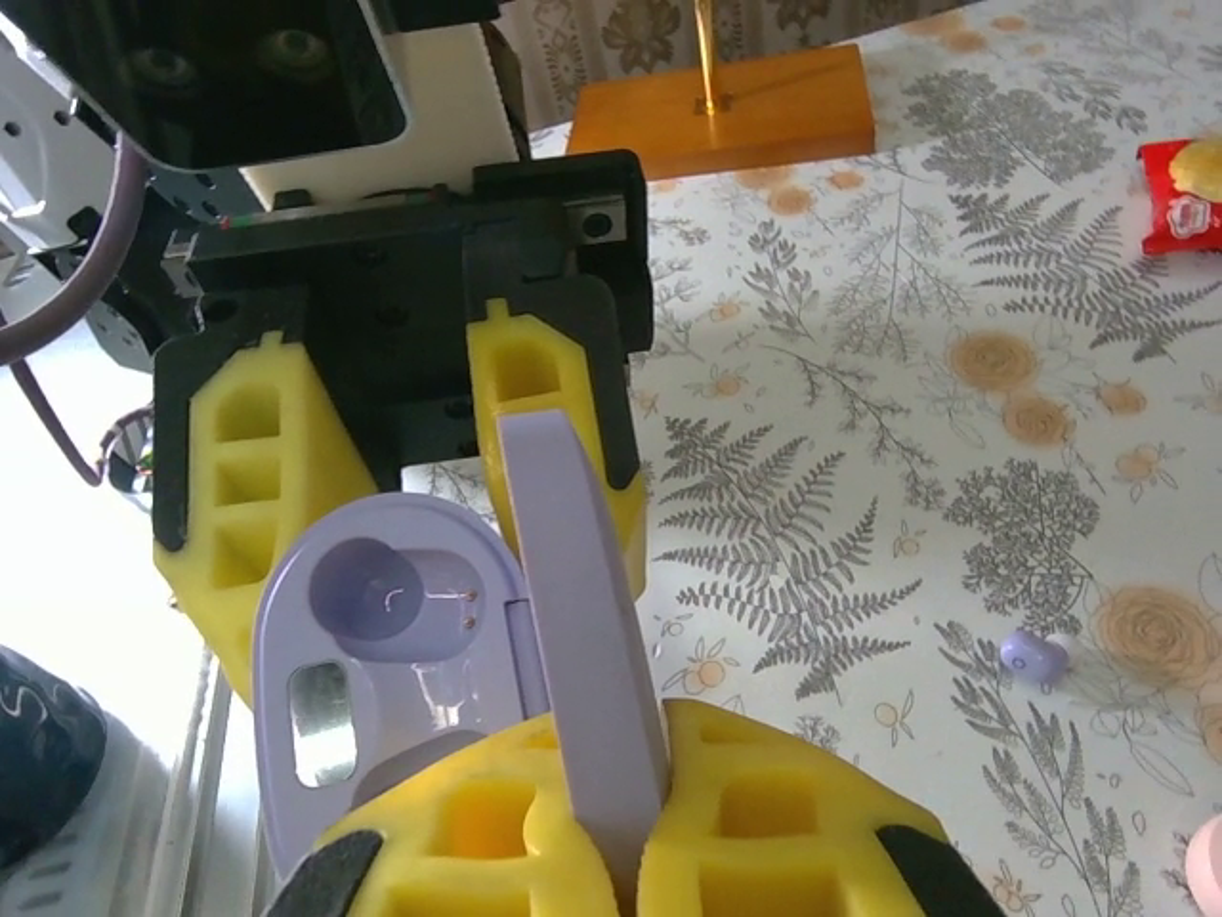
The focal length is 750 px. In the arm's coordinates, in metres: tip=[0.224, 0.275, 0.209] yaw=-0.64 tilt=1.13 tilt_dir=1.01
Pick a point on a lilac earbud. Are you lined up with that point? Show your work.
Lilac earbud: at (1032, 656)
Going straight down, the gripper lands at: (626, 742)
Gap right in the picture ≈ 0.118 m
Gap up in the picture ≈ 0.081 m
Picture right, in the arm's axes = (cos(yaw), sin(yaw)) = (cos(-0.64), sin(-0.64)) = (0.802, -0.597)
Picture up, in the arm's axes = (-sin(yaw), cos(yaw)) = (0.597, 0.802)
Move = gap right × picture right + gap up × picture up = 0.118 × (0.802, -0.597) + 0.081 × (0.597, 0.802) = (0.143, -0.005) m
Target = tip + move = (0.224, 0.275) + (0.143, -0.005) = (0.367, 0.270) m
Distance to move = √(0.143² + (-0.005)²) = 0.143 m
Lined up (within 0.02 m)? 0.143 ≥ 0.02, so no
